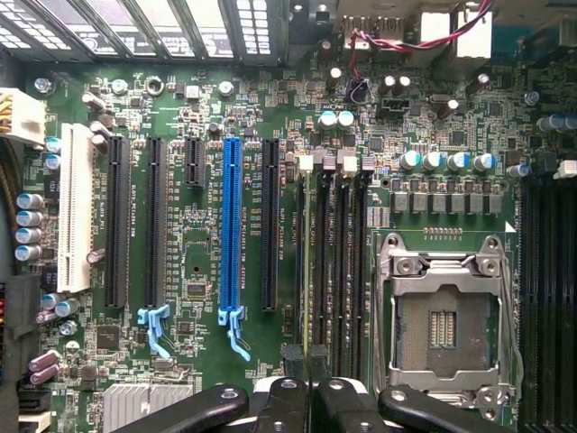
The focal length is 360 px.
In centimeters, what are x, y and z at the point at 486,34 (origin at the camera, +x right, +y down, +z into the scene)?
(9.6, -8.9, 16.9)

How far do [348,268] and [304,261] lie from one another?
0.025 m

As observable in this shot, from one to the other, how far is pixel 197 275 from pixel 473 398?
0.165m

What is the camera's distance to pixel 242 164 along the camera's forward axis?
0.640 ft

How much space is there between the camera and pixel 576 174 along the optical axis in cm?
18.1

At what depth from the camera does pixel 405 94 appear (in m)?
0.197

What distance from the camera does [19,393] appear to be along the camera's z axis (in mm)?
187

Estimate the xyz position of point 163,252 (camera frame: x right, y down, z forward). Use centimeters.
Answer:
(-6.7, 1.7, 19.2)

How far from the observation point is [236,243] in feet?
0.615

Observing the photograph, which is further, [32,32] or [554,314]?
[554,314]

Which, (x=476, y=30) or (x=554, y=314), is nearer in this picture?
(x=476, y=30)

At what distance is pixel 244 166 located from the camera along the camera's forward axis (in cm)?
19.6

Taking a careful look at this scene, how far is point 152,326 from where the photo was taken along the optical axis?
0.586 feet

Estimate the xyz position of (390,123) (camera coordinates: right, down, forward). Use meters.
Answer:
(0.057, -0.054, 0.197)

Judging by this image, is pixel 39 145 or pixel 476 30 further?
pixel 39 145

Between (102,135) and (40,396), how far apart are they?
0.466 ft

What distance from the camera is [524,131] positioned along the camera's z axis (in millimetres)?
199

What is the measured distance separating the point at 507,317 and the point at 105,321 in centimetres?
22.1

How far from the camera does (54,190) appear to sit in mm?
189

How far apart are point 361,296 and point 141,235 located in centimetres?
12.4

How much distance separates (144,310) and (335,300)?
0.100m
